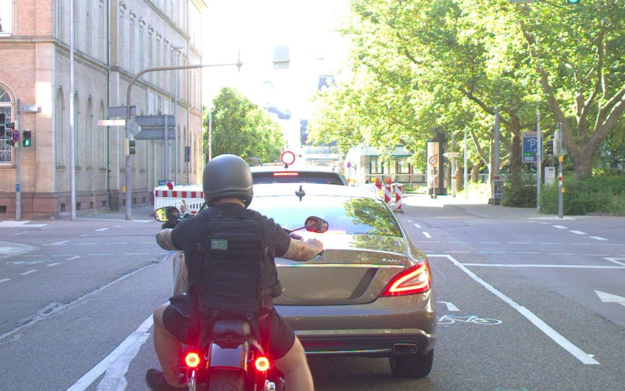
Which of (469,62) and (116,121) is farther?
(469,62)

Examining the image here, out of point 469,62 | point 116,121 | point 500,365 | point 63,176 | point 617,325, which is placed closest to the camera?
point 500,365

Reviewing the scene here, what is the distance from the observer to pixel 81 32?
51.6m

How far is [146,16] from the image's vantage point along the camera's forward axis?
6627 cm

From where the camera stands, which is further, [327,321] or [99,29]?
[99,29]

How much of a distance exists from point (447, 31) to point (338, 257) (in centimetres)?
6120

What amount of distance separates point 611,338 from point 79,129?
129ft

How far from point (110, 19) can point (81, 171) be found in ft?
28.1

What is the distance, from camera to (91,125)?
54.0 metres

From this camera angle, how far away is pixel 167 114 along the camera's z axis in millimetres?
64777

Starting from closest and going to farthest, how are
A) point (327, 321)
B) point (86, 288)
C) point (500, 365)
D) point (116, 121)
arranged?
point (327, 321), point (500, 365), point (86, 288), point (116, 121)

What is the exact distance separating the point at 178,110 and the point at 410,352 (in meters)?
68.6

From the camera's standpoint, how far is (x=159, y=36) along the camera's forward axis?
71.0 m

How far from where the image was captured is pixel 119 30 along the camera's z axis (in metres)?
60.4

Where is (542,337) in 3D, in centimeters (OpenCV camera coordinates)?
(217, 133, 1370)

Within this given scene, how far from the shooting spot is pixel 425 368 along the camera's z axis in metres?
10.5

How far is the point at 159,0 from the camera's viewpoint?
7087 cm

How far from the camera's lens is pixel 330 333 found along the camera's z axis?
9570 millimetres

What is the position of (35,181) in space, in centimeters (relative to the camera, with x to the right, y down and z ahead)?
(-919, -47, 4840)

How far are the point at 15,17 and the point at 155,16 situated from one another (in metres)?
14.9

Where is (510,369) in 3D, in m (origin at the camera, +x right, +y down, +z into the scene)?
(1.55, 1.36, 11.41)

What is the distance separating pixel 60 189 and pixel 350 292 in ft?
130

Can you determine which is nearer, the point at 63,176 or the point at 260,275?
the point at 260,275
